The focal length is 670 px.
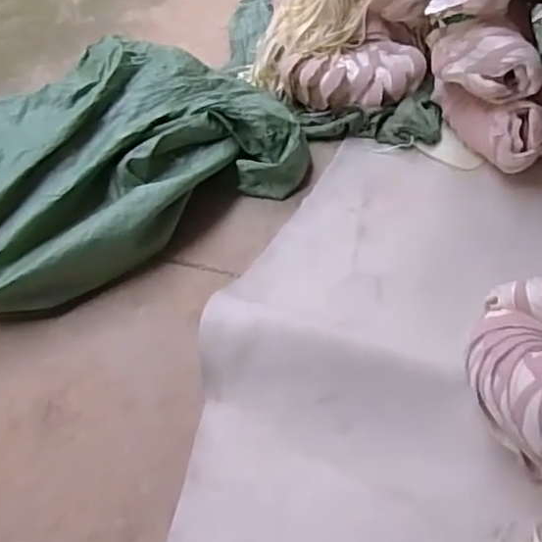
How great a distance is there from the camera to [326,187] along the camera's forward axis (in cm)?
146.2

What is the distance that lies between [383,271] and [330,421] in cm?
33.8

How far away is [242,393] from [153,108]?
0.657 metres

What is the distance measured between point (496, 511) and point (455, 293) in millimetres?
398

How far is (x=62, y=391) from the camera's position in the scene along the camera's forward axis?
115.0cm

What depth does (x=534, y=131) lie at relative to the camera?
128.1 centimetres

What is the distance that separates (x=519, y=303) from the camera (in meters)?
1.019

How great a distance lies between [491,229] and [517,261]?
0.313ft

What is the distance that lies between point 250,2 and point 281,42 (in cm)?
61.6

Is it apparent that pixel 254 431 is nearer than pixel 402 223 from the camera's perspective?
Yes

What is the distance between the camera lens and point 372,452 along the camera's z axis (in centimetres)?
101.6

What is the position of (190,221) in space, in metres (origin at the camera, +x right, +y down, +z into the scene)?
(-0.166, -0.105, 1.403)

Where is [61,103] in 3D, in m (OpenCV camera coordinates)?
(-0.429, -0.346, 1.371)

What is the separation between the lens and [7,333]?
124.3cm

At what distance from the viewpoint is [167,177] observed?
53.42 inches

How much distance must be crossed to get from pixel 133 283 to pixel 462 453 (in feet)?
2.212

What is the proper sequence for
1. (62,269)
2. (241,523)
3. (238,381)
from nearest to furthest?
1. (241,523)
2. (238,381)
3. (62,269)

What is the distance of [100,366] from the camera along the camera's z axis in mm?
1181

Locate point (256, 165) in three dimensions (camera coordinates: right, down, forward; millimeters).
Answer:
(-31, -227, 1412)

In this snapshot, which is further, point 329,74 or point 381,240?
point 329,74

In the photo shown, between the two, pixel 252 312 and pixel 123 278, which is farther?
pixel 123 278

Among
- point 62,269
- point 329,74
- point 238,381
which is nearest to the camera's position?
point 238,381

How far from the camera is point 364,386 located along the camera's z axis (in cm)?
106.3
